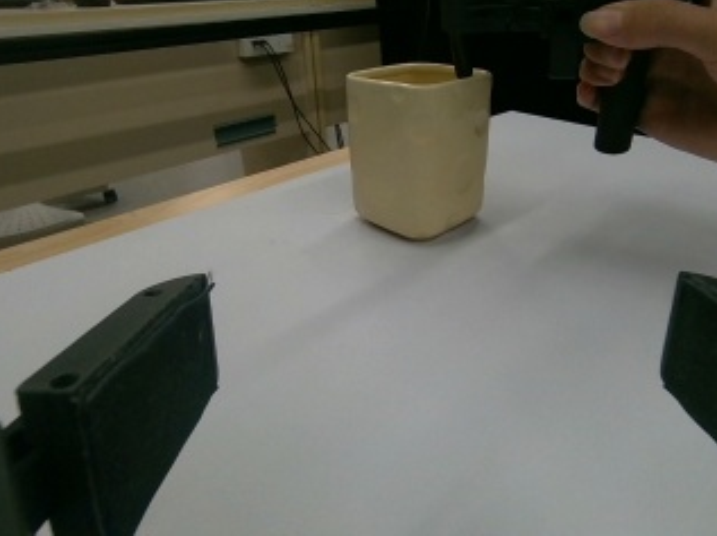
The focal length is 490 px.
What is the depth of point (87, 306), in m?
0.298
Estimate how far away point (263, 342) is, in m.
0.264
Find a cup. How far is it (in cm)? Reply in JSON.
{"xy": [419, 109], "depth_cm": 30.2}
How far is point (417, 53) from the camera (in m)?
1.403
